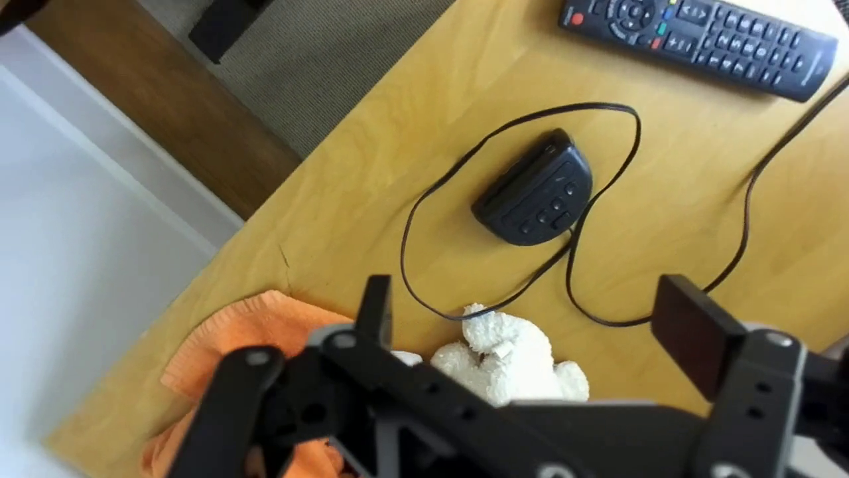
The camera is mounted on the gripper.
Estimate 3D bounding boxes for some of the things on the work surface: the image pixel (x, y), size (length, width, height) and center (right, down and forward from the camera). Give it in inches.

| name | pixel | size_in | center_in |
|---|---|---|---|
| black remote control | [547, 190] | [3.7, 2.5, 1.6] | [3.7, -1.5, 16.0] |

